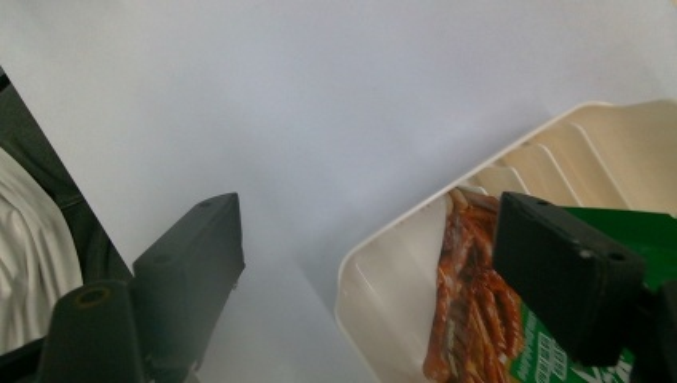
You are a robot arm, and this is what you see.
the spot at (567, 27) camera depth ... 11 in.
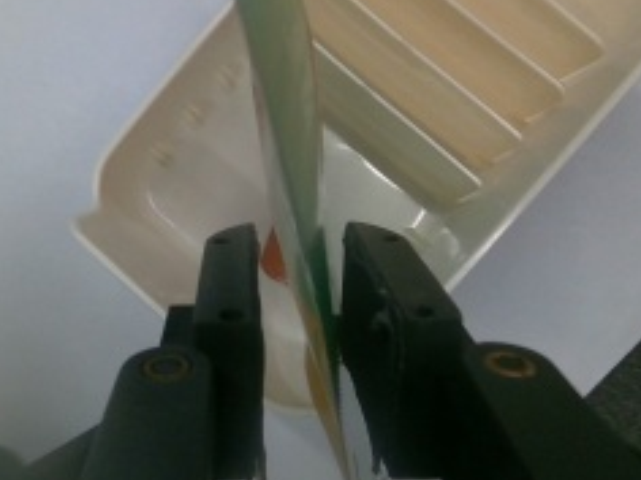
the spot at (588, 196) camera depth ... 13 in.
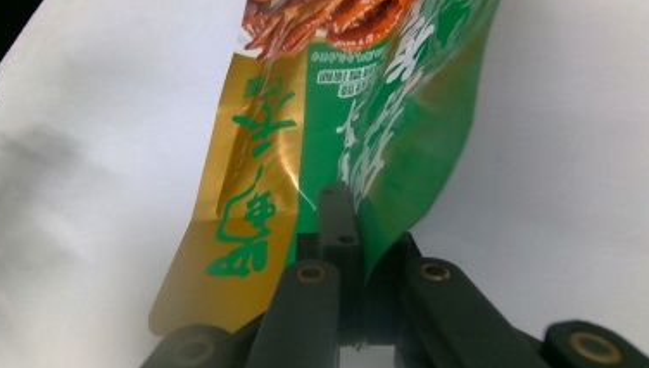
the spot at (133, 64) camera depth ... 11 in.
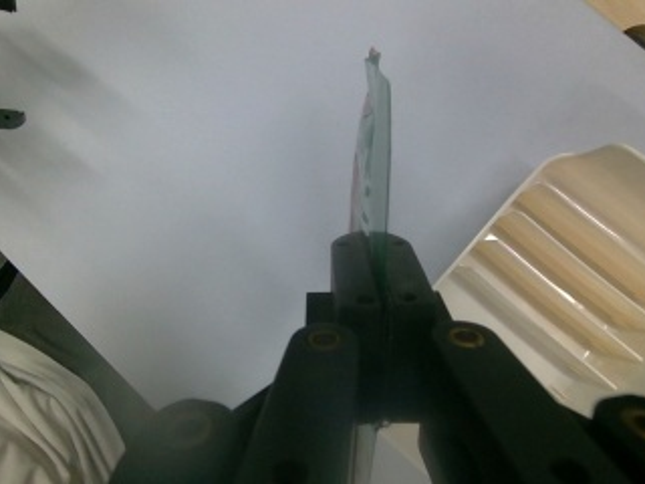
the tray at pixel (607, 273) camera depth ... 12 in.
